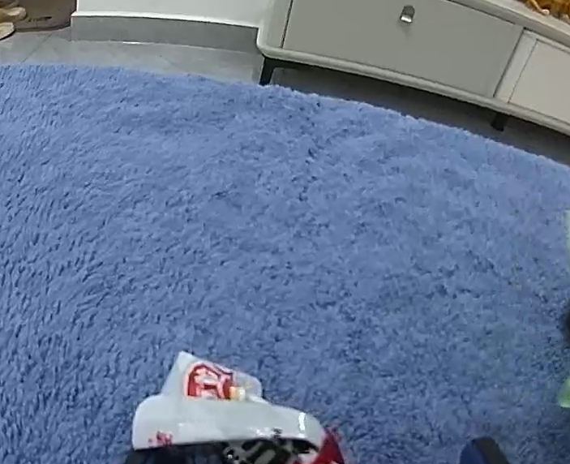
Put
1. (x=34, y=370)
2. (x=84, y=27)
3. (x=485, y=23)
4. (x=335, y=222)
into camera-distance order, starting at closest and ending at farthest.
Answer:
(x=34, y=370) < (x=335, y=222) < (x=485, y=23) < (x=84, y=27)

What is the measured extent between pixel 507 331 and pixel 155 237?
0.430 feet

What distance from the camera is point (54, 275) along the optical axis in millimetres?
153

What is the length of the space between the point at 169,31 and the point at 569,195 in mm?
1424

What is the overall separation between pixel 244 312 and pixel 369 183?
0.09m

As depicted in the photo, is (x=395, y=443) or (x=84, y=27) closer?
(x=395, y=443)

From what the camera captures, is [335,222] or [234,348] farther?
[335,222]

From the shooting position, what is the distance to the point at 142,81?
0.26m

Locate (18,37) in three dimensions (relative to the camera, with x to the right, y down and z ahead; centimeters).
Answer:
(-90.6, -69.5, 144.0)

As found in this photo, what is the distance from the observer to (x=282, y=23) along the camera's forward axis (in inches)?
44.91

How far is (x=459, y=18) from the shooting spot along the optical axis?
1108 millimetres

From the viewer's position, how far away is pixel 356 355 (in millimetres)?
148

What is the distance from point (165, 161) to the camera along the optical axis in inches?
8.08

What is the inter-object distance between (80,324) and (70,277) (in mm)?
20

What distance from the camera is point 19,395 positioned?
0.12 meters

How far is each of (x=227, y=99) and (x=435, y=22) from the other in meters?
1.06

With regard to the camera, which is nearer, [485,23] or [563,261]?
[563,261]

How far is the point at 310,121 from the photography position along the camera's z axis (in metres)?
0.24

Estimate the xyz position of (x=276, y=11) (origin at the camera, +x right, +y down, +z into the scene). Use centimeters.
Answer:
(-2.6, -53.4, 112.1)

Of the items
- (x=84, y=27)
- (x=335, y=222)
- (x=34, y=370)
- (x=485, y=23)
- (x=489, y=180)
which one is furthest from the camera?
(x=84, y=27)

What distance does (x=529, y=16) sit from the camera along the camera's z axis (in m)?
1.09

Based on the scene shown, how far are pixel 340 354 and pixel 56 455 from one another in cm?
8.8

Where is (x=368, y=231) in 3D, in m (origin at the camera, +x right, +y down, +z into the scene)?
(0.032, 0.000, 0.191)
